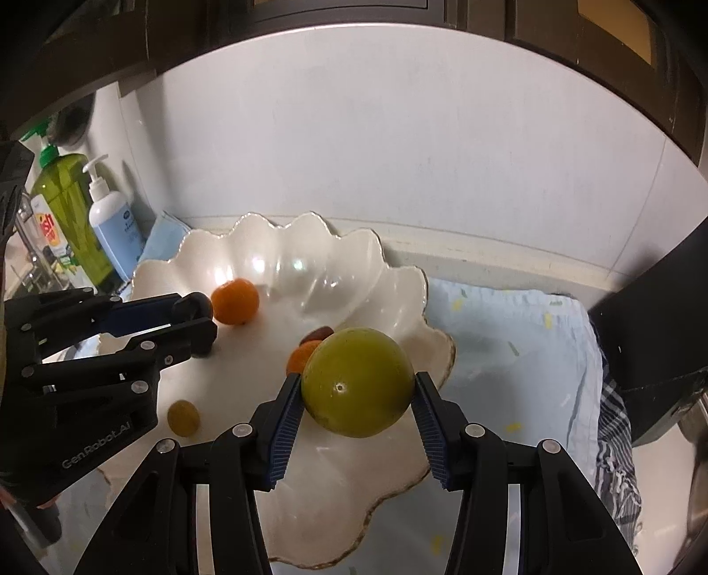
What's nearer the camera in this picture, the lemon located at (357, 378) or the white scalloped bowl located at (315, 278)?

The lemon.

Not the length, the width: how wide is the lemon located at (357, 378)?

Around 4.4 centimeters.

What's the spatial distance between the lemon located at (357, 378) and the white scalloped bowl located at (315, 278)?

Around 15.7 centimeters.

